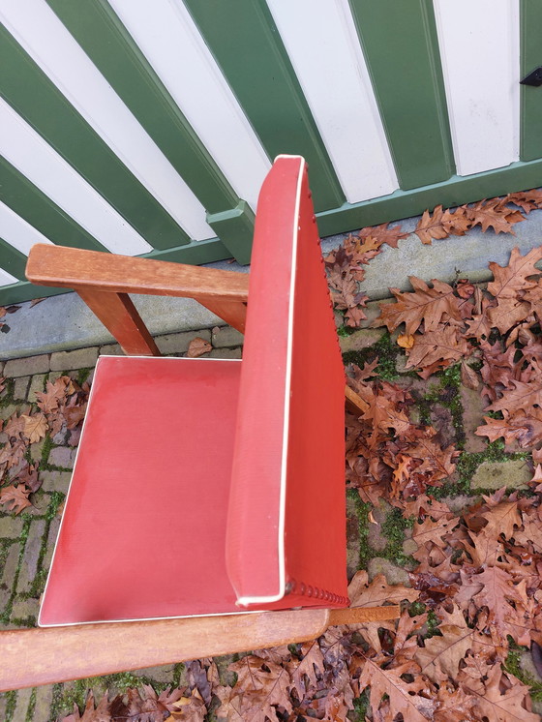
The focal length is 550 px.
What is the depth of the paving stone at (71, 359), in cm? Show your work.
Endpoints: (49, 363), (97, 356)
Actual size ≈ 26.4 cm
Size in the image = √((97 − 49)² + (363 − 356)²) = 49 px
Distance from the camera = focal length × actual size ÷ size in the image = 550 × 26.4 ÷ 49 = 296.3 cm
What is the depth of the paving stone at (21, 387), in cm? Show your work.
Endpoints: (24, 376), (19, 400)
Actual size ≈ 12.8 cm
Size in the image = √((24 − 19)² + (400 − 376)²) = 25 px
Distance from the camera = focal length × actual size ÷ size in the image = 550 × 12.8 ÷ 25 = 281.6 cm
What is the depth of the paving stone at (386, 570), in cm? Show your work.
Endpoints: (367, 565), (409, 579)
Actual size ≈ 16.9 cm
Size in the image = √((409 − 367)² + (579 − 565)²) = 44 px
Distance from the camera = focal length × actual size ÷ size in the image = 550 × 16.9 ÷ 44 = 211.2 cm
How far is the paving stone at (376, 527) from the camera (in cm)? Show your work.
Endpoints: (379, 506), (377, 551)
Actual size ≈ 17.7 cm
Size in the image = √((379 − 377)² + (551 − 506)²) = 45 px
Distance from the camera = focal length × actual size ÷ size in the image = 550 × 17.7 ÷ 45 = 216.3 cm
